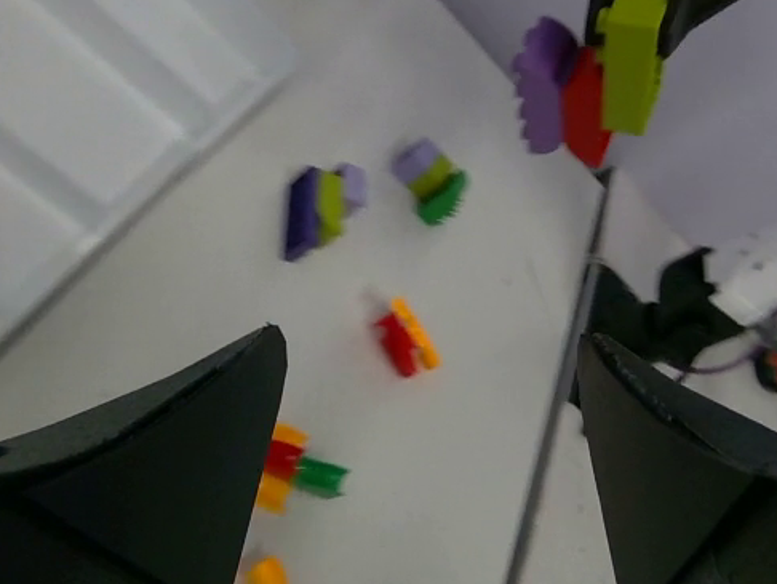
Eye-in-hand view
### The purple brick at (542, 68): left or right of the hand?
right

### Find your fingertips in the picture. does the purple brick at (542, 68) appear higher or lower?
higher

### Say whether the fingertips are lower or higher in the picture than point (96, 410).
higher

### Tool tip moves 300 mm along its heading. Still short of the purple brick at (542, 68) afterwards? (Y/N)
N

